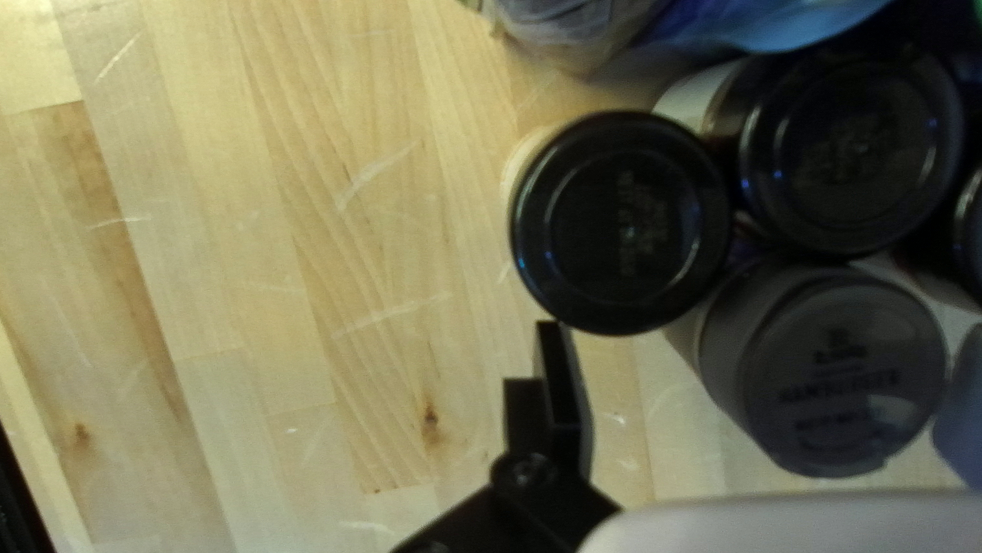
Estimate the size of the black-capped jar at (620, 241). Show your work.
True span ≈ 4.3 cm
Endpoints: (620, 112), (620, 334)
Span in the image = 334 - 112 = 222 px
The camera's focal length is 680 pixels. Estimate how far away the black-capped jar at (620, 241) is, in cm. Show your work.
Depth = focal length × true span / span in the image = 680 × 4.3 / 222 = 13.2 cm
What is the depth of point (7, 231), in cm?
24.4
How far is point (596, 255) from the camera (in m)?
0.134
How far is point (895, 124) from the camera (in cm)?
12.8
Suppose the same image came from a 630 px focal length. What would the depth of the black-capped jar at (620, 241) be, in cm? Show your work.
Depth = focal length × true span / span in the image = 630 × 4.3 / 222 = 12.2 cm
